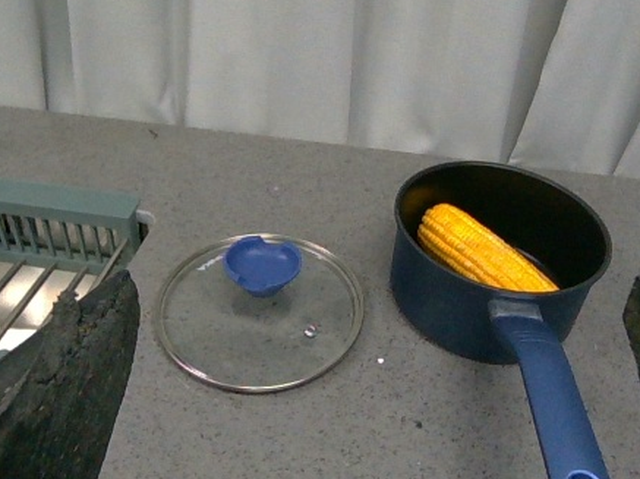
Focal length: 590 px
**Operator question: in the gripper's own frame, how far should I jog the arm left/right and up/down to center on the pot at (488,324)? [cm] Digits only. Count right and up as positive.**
10.8, -22.6

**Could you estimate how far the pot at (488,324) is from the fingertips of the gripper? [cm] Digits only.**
34.2

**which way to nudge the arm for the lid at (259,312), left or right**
left

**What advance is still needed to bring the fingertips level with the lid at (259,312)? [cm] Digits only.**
28.5

